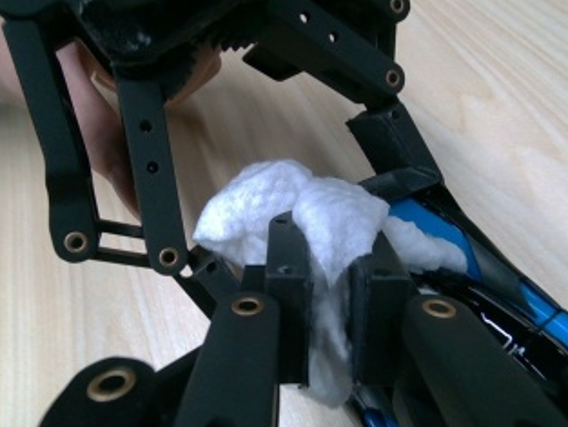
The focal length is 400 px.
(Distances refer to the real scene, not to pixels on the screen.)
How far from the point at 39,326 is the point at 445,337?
0.17 meters

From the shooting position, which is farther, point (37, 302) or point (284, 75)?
point (37, 302)

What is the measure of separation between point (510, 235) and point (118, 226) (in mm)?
131

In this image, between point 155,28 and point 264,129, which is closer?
point 155,28

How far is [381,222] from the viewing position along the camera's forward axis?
0.09m

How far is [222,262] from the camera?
0.295 ft

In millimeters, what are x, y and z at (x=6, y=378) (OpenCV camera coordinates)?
(-109, 65, 153)

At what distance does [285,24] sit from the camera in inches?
4.22

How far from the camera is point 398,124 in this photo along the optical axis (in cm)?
12.9

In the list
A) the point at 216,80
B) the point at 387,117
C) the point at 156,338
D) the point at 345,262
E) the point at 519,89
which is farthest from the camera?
the point at 216,80

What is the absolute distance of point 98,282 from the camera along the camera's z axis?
6.59 inches

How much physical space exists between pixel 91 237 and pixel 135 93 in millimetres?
37

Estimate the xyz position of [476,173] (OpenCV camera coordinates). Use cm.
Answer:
(7.7, -1.6, 15.8)

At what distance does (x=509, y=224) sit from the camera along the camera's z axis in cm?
14.5

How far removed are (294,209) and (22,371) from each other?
0.456 feet

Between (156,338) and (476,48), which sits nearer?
(156,338)

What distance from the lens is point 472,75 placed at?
185mm

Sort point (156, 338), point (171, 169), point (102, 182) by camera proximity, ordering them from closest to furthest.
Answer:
point (171, 169)
point (156, 338)
point (102, 182)

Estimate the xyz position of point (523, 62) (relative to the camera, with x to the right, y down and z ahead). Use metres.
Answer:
(0.111, -0.070, 0.183)

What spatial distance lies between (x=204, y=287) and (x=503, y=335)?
77 millimetres

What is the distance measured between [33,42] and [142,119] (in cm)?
2.8

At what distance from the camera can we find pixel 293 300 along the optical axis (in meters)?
0.07

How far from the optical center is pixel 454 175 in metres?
0.16
